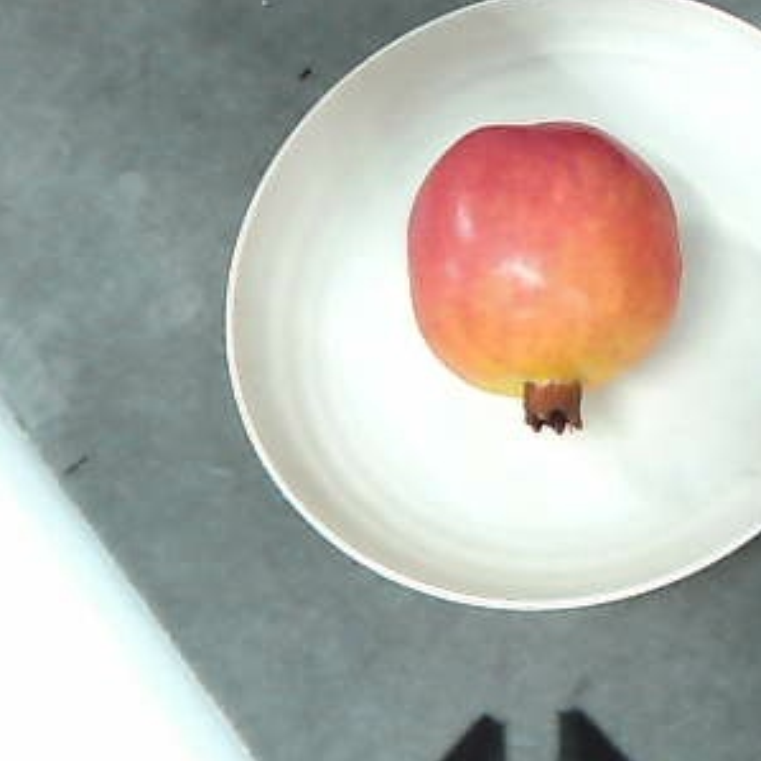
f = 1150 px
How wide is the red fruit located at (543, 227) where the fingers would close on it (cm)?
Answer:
About 7.5 cm.
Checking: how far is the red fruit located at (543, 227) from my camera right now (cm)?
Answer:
About 29.1 cm.
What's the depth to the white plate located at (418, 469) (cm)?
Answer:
About 35.6 cm.
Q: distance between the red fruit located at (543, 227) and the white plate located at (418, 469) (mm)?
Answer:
About 97 mm.
